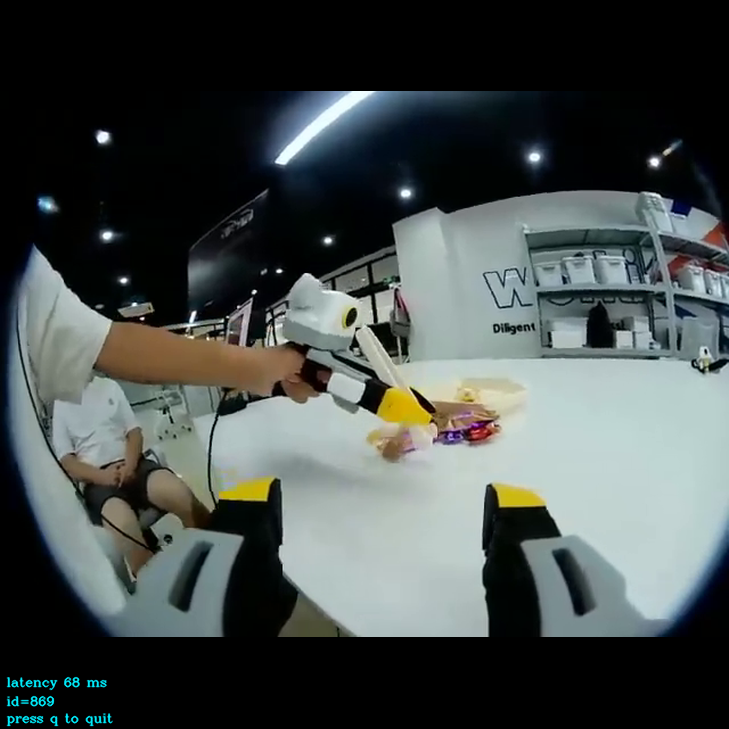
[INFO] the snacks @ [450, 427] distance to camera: 29.8 cm
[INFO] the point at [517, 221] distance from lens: 197.7 cm
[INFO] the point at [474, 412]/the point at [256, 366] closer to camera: the point at [256, 366]
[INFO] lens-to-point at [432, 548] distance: 12.9 cm
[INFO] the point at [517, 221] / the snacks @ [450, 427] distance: 290.1 cm
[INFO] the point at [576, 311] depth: 181.9 cm
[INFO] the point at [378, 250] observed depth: 375.0 cm
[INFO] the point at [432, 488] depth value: 20.4 cm
